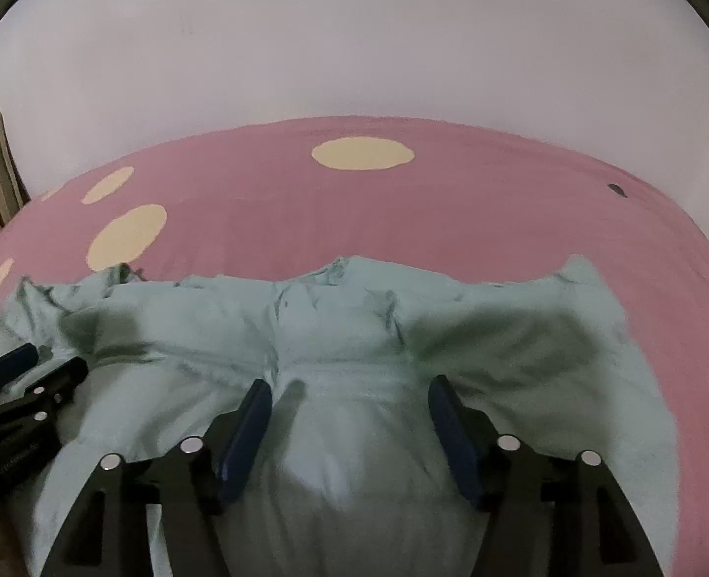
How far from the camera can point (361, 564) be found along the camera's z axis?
0.068 meters

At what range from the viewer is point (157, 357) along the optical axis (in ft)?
0.430

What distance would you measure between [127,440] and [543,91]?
633 mm

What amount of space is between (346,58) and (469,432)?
1.597 ft

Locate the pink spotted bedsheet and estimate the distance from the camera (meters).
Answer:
[446, 215], 0.219 meters

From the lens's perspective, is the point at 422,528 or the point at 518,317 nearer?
the point at 422,528

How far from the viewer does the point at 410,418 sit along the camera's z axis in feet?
0.363

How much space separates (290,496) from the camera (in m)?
0.087

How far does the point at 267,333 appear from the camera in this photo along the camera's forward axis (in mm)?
137

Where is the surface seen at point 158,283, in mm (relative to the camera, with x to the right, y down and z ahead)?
(-122, -5, 160)

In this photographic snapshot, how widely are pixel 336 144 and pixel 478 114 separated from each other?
0.271 m

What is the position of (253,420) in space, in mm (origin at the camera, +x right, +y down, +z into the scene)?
(-34, 43, 90)

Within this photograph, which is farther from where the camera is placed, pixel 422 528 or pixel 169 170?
pixel 169 170

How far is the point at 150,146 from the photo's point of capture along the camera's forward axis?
39.9cm

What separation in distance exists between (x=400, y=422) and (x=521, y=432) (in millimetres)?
53

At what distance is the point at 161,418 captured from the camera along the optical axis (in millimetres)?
105

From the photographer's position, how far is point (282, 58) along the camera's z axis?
0.360 m

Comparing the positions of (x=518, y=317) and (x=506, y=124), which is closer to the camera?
(x=518, y=317)
